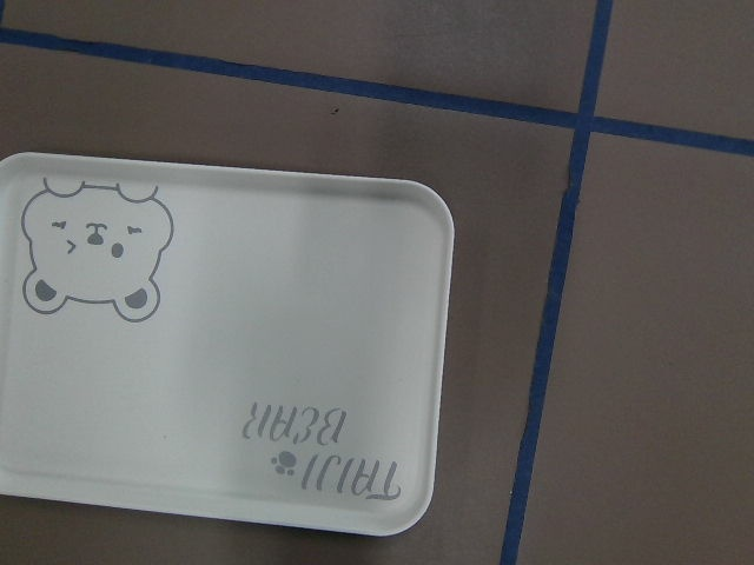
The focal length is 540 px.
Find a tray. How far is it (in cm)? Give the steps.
Pixel: (224, 334)
Edges: (203, 516), (229, 168)
Apparent size = sqrt((229 - 203)^2 + (516 - 168)^2) = 349 px
Actual size ≈ 22.6 cm
Distance from the camera = focal length * actual size / apparent size = 540 * 22.6 / 349 = 35.0 cm
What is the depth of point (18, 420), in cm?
36.1
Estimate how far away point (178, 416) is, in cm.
35.7
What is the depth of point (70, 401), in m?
0.360
